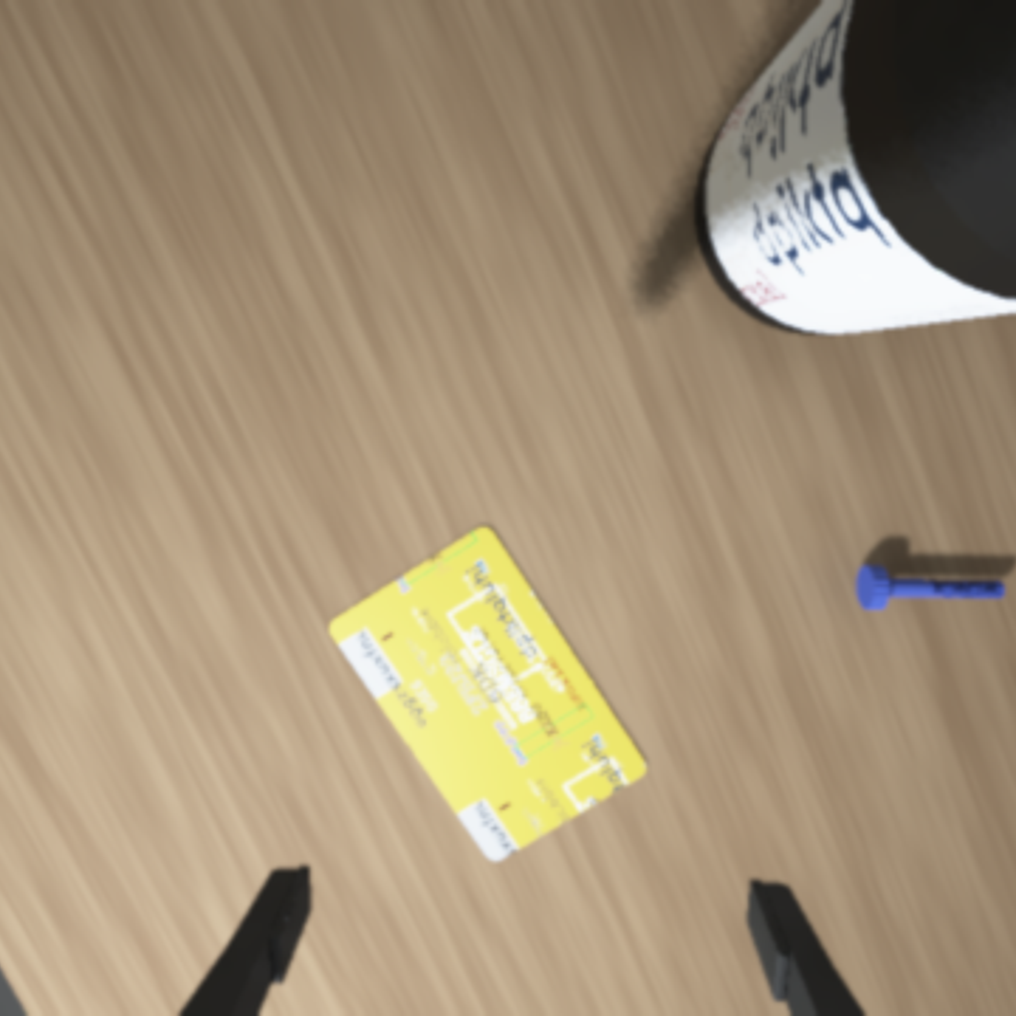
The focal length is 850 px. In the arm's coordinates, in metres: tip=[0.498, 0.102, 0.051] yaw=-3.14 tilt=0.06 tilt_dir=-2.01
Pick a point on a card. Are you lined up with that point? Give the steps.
Card: pixel (489, 695)
Spot straight below the gripper: (521, 670)
Gap right in the image ≈ -0.009 m
Gap up in the image ≈ -0.008 m
Image right, in the arm's axes = (cos(yaw), sin(yaw)) = (cos(-3.14), sin(-3.14)) = (-1.000, -0.002)
Image up, in the arm's axes = (-sin(yaw), cos(yaw)) = (0.002, -1.000)
Move = gap right × image right + gap up × image up = -0.009 × (-1.000, -0.002) + (-0.008) × (0.002, -1.000) = (0.009, 0.008) m
New position = tip + move = (0.498, 0.102) + (0.009, 0.008) = (0.507, 0.110) m
Distance to move = √(0.009² + 0.008²) = 0.012 m
Lined up (within 0.02 m)? 0.012 < 0.02, so yes
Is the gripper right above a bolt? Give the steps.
Bolt: pixel (918, 588)
Spot straight below the gripper: (521, 670)
Gap right in the image ≈ 0.106 m
Gap up in the image ≈ 0.027 m
Image right, in the arm's axes = (cos(yaw), sin(yaw)) = (cos(-3.14), sin(-3.14)) = (-1.000, -0.002)
Image up, in the arm's axes = (-sin(yaw), cos(yaw)) = (0.002, -1.000)
Move = gap right × image right + gap up × image up = 0.106 × (-1.000, -0.002) + 0.027 × (0.002, -1.000) = (-0.106, -0.027) m
New position = tip + move = (0.498, 0.102) + (-0.106, -0.027) = (0.392, 0.075) m
Distance to move = √((-0.106)² + (-0.027)²) = 0.109 m
Lined up (within 0.02 m)? 0.109 ≥ 0.02, so no
